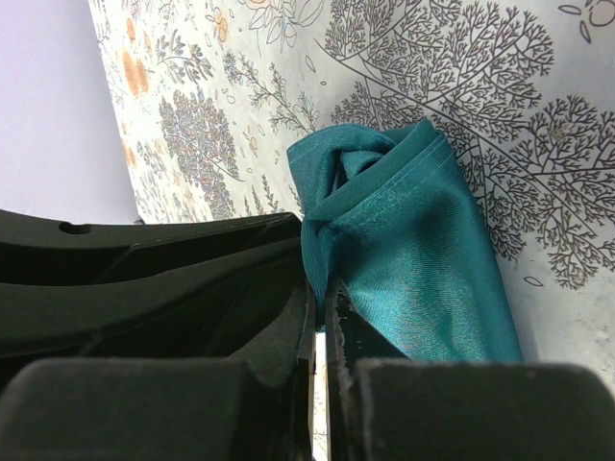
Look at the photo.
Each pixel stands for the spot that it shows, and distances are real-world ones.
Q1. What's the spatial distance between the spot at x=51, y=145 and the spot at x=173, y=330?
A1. ~54.7 cm

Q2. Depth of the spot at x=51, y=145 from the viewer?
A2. ~56.0 cm

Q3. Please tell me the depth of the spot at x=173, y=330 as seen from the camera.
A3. ~12.4 cm

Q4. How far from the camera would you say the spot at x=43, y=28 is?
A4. ~49.7 cm

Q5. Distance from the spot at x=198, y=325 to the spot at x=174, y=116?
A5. ~26.4 cm

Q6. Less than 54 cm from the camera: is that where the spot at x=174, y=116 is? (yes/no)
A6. yes

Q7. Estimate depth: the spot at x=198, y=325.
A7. ~13.0 cm

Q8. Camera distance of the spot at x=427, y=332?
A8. ~14.0 cm

